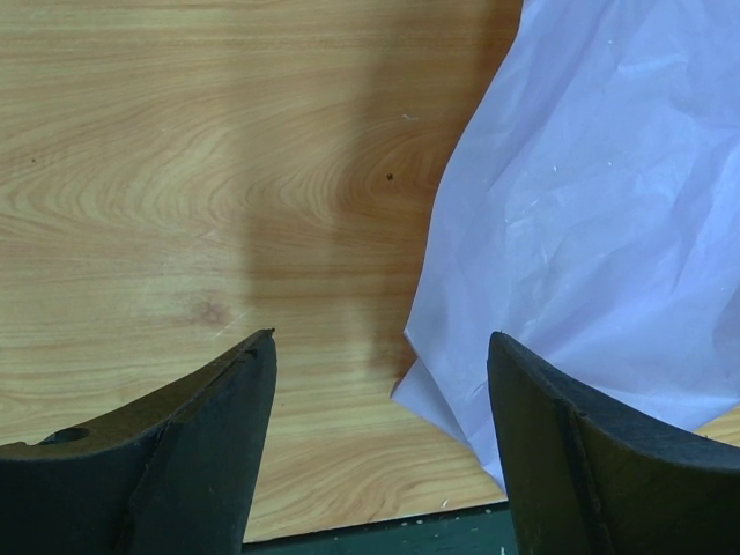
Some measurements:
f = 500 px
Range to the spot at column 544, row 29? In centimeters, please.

14.5cm

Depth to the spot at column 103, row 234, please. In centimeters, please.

21.3cm

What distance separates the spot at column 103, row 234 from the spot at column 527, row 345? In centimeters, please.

18.0cm

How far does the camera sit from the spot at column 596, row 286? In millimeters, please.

188mm

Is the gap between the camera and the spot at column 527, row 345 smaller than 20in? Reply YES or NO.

YES

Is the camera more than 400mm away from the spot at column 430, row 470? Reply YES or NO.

NO

